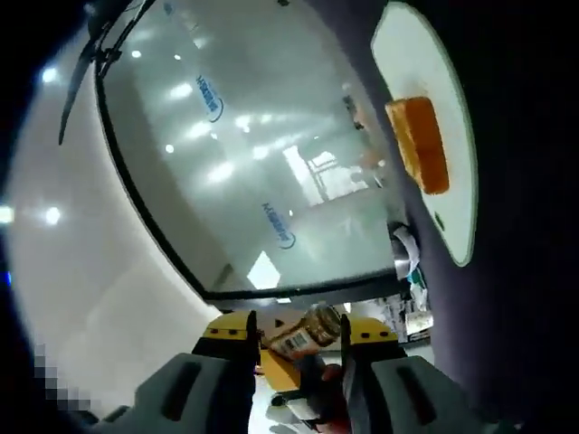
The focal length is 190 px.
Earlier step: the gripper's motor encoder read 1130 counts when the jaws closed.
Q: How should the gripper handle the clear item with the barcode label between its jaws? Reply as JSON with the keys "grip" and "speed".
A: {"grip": "gentle but secure", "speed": "slow"}
Q: Camera distance of the white plate at pixel (457, 217)? Answer in inches. Round it.
A: 6 inches
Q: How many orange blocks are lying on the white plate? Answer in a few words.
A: Just one block.
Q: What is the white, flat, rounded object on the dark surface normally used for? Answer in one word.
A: Serving
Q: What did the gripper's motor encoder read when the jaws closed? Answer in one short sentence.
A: It read 1130 counts.
